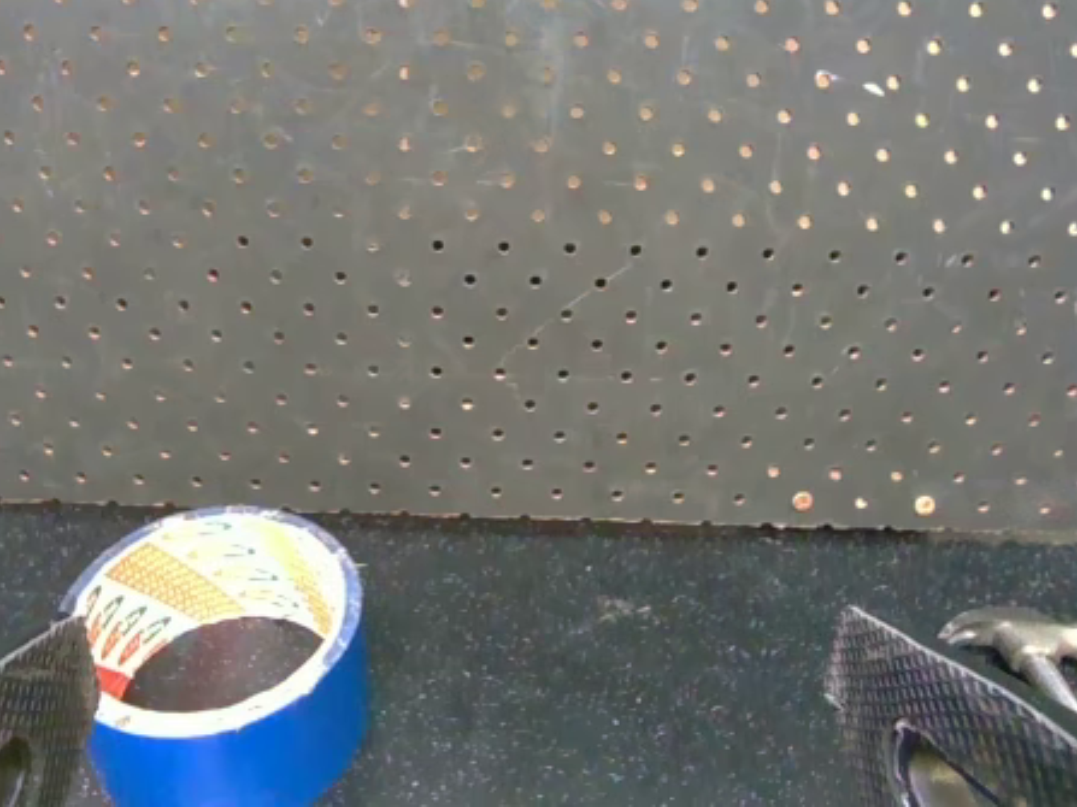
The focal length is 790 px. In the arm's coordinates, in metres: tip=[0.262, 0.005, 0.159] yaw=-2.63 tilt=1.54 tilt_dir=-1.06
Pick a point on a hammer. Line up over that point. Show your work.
Hammer: pixel (1034, 641)
Spot straight below the gripper: below the image
Offset right in the image ≈ 0.188 m
Offset up in the image ≈ 0.112 m
Image right, in the arm's axes = (cos(yaw), sin(yaw)) = (cos(-2.63), sin(-2.63)) = (-0.872, -0.490)
Image up, in the arm's axes = (-sin(yaw), cos(yaw)) = (0.490, -0.872)
Move = offset right · image right + offset up · image up = 0.188 · (-0.872, -0.490) + 0.112 · (0.490, -0.872) = (-0.109, -0.190) m
Target = tip + move = (0.262, 0.005) + (-0.109, -0.190) = (0.153, -0.185) m
Distance to move = √((-0.109)² + (-0.190)²) = 0.219 m
Already lined up (within 0.02 m)? 0.219 ≥ 0.02, so no
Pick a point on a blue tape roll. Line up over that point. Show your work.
Blue tape roll: pixel (215, 649)
Spot straight below the gripper: below the image
Offset right in the image ≈ -0.089 m
Offset up in the image ≈ 0.122 m
Image right, in the arm's axes = (cos(yaw), sin(yaw)) = (cos(-2.63), sin(-2.63)) = (-0.872, -0.490)
Image up, in the arm's axes = (-sin(yaw), cos(yaw)) = (0.490, -0.872)
Move = offset right · image right + offset up · image up = -0.089 · (-0.872, -0.490) + 0.122 · (0.490, -0.872) = (0.137, -0.063) m
Target = tip + move = (0.262, 0.005) + (0.137, -0.063) = (0.399, -0.058) m
Distance to move = √(0.137² + (-0.063)²) = 0.151 m
Already lined up (within 0.02 m)? 0.151 ≥ 0.02, so no
